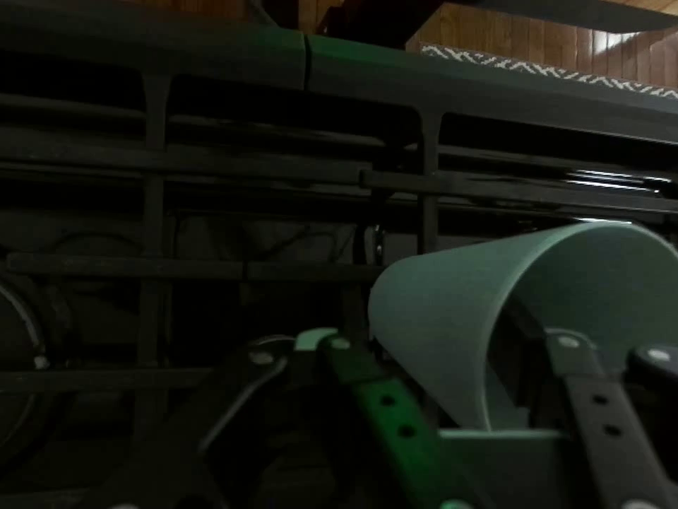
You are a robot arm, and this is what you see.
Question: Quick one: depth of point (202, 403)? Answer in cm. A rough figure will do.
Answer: About 10 cm

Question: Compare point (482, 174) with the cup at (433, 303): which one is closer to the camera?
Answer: The cup at (433, 303)

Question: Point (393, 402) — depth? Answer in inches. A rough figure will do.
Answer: About 4 in

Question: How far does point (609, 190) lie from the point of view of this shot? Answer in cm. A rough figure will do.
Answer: About 37 cm

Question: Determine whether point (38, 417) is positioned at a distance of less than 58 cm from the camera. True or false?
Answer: True

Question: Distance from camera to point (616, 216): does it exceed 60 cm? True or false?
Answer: False

